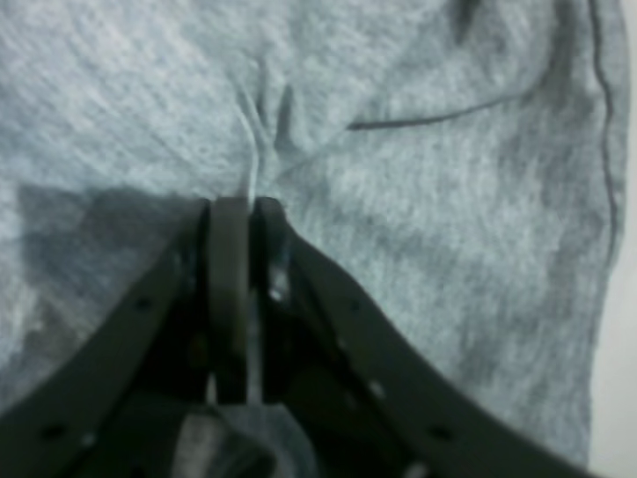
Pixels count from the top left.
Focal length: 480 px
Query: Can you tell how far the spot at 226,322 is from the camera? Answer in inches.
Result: Close to 3.6 in.
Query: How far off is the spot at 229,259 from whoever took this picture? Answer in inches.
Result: I'd say 3.6 in.
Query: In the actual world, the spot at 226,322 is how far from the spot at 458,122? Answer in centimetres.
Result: Roughly 7.9 cm in a straight line.
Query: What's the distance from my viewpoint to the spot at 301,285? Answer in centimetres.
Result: The camera is 9.0 cm from the spot at 301,285.
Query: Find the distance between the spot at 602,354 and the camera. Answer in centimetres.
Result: Roughly 15.5 cm from the viewpoint.
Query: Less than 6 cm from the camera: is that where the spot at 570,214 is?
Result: No.
